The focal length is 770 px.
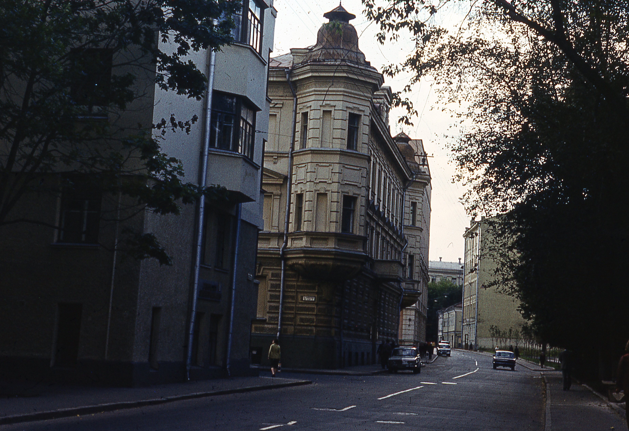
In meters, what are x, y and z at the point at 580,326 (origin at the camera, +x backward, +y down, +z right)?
(-30.95, 4.48, 10.71)

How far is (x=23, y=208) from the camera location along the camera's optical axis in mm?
20311

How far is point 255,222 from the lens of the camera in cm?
2856

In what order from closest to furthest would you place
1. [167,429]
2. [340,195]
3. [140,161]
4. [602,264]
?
1. [167,429]
2. [140,161]
3. [602,264]
4. [340,195]

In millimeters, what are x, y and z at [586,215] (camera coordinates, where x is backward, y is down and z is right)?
(-21704, 12, 7693)

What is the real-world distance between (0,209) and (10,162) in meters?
5.28

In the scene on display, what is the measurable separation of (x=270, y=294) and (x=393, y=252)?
2298 centimetres

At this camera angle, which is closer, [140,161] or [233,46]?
[140,161]

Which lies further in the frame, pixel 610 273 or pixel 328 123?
pixel 328 123

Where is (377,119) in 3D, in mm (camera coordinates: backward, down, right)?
(-44299, -5554, 3652)

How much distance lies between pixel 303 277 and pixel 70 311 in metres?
19.4

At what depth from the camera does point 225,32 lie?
17.5 metres

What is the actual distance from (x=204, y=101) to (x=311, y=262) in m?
15.4

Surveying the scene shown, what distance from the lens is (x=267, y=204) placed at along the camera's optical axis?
131 ft

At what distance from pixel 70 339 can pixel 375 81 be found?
24307 mm

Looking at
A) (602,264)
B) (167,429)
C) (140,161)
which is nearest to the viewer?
(167,429)

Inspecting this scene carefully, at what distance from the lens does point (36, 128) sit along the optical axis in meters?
14.7

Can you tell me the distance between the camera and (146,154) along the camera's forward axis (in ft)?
53.1

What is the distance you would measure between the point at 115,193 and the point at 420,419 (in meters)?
7.88

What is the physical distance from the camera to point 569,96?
64.6 feet

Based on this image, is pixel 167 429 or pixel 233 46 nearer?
pixel 167 429

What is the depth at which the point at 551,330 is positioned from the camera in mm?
36799

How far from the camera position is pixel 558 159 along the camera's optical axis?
19.5 m
